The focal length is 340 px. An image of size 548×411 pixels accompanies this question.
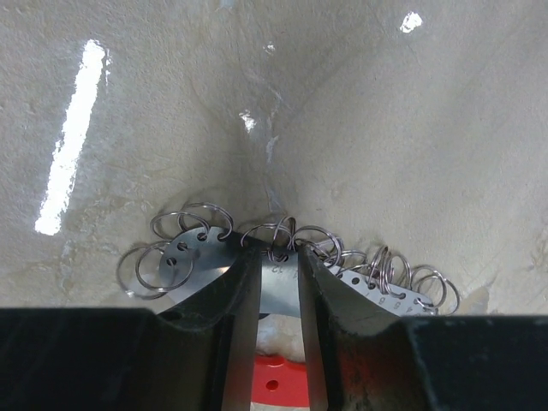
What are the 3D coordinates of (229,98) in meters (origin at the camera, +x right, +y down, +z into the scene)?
(-0.020, -0.044, 0.132)

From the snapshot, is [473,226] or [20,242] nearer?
[20,242]

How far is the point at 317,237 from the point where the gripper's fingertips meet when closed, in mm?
25

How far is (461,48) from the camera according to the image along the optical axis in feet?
0.490

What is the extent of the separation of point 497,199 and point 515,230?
0.093 ft

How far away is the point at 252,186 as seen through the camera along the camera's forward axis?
0.483 ft

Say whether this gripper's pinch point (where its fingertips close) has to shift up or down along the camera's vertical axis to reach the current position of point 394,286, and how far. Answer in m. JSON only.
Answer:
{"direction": "down", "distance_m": 0.023}

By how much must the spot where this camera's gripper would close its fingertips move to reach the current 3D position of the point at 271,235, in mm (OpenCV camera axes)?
(-3, -7, 8)

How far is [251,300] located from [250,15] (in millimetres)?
103

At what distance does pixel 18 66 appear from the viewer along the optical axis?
0.112m

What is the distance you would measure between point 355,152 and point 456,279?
107 millimetres

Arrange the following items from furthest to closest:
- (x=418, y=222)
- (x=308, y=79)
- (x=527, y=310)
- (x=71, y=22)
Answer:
1. (x=527, y=310)
2. (x=418, y=222)
3. (x=308, y=79)
4. (x=71, y=22)

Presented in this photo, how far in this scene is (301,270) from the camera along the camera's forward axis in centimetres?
10.9

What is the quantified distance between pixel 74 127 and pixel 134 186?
3.0 cm

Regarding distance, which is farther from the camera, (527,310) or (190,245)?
(527,310)

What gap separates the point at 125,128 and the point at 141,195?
2.7 cm

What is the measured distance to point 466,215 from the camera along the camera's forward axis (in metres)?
0.184

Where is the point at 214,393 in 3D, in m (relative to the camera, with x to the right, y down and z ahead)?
(-0.011, 0.030, 0.055)

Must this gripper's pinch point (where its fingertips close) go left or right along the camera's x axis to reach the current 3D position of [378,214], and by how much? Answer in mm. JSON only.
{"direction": "right", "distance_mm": 51}

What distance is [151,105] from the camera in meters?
0.126

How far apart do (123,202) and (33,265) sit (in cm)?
4.5

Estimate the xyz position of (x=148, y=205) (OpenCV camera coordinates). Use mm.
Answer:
(-55, -2, 139)

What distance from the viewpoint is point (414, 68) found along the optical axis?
0.147 meters

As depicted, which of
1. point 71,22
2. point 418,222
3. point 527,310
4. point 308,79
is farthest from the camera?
point 527,310

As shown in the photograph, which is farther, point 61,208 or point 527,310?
point 527,310

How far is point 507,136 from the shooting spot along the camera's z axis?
0.173 m

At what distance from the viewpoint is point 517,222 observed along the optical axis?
0.196m
